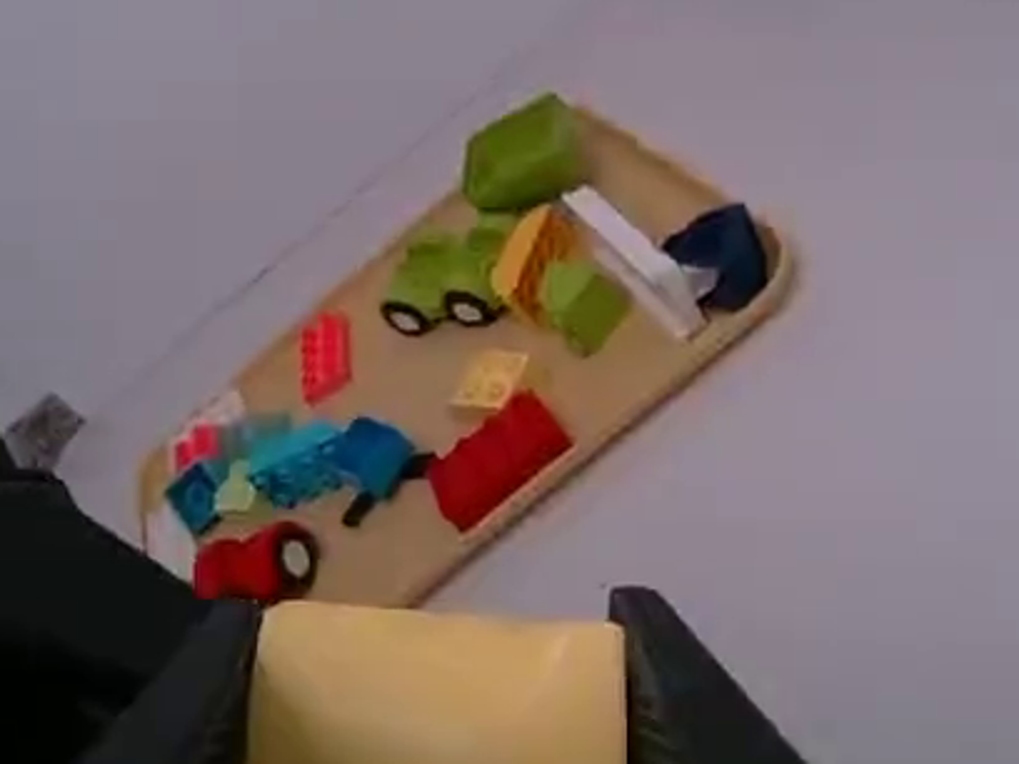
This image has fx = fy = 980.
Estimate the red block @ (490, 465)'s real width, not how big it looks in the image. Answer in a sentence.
The red block @ (490, 465) is roughly 3.2 cm across.
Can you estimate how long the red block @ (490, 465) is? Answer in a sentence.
The longest measurement of the red block @ (490, 465) is around 6.4 cm.
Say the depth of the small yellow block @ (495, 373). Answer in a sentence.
Along the camera's viewing axis, the small yellow block @ (495, 373) is 47.5 cm out.
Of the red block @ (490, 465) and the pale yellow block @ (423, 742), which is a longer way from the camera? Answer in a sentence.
In terms of distance to the camera, between the red block @ (490, 465) and the pale yellow block @ (423, 742) the larger belongs to the red block.
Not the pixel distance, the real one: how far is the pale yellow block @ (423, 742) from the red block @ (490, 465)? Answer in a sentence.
The direct distance between the pale yellow block @ (423, 742) and the red block @ (490, 465) works out to 35.5 cm.
